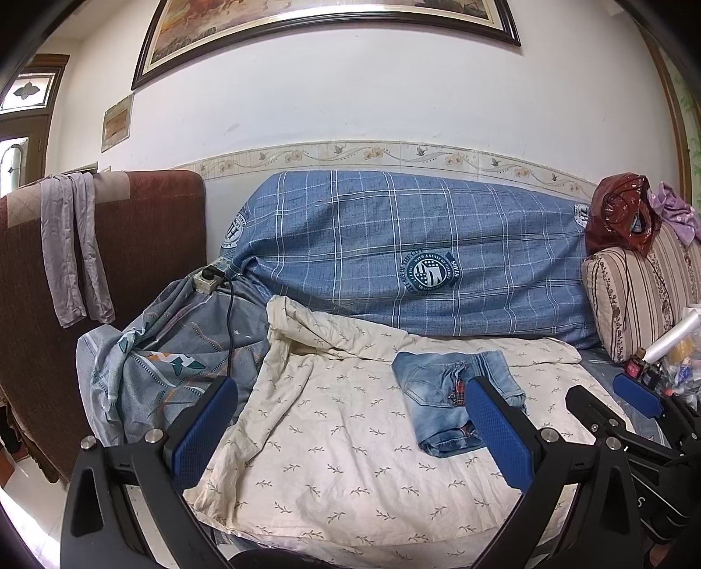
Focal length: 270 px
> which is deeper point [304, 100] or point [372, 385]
point [304, 100]
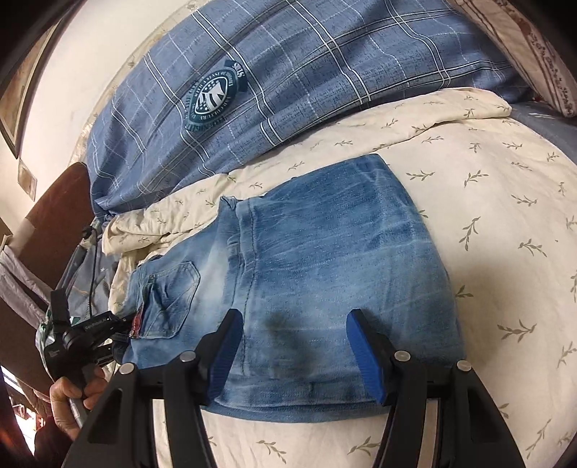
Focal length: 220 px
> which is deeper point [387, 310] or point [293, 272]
point [293, 272]
